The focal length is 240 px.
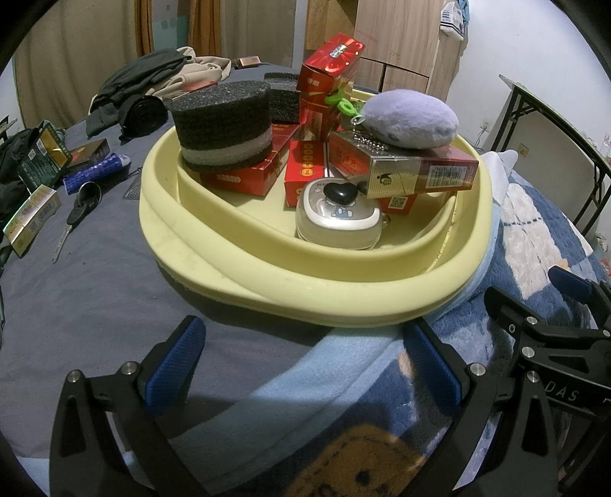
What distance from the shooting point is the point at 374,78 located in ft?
4.388

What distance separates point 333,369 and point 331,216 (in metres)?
0.072

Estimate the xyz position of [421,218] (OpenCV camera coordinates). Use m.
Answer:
(0.087, -0.025, 0.158)

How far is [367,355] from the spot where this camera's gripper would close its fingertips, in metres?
0.048

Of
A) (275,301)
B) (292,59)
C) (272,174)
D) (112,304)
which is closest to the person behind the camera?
(275,301)

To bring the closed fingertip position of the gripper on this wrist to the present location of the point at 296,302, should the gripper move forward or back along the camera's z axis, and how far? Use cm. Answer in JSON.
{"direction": "back", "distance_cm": 4.9}

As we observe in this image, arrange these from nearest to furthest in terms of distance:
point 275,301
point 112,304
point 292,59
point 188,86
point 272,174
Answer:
point 275,301 < point 112,304 < point 272,174 < point 188,86 < point 292,59

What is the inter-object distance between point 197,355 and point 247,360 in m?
0.025

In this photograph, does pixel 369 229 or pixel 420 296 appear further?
pixel 369 229

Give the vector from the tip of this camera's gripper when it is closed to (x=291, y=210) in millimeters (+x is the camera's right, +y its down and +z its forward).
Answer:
(-9, -64, 32)

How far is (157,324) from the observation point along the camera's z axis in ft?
0.365

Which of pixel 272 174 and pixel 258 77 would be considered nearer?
pixel 272 174

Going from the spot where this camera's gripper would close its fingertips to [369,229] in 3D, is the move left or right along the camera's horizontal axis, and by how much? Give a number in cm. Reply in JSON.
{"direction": "right", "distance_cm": 3.3}

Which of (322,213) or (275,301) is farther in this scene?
(322,213)

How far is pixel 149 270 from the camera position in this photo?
132 millimetres

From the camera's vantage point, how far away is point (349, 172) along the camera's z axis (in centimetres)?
12.3

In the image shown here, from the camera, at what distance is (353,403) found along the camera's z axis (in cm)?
9.3

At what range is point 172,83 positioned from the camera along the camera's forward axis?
292 millimetres

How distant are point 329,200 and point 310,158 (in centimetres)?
5.9

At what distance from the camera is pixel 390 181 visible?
0.370 ft

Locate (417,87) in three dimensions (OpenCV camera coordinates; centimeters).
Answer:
(77.6, -112.7, 116.2)

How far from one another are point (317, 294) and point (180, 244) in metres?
0.064

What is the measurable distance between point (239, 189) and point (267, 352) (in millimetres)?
117

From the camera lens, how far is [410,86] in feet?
3.908

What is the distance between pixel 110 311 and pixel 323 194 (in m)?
0.156

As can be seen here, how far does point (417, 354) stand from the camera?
9.3cm

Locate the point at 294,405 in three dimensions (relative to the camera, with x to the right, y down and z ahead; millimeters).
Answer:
(-4, 63, 81)
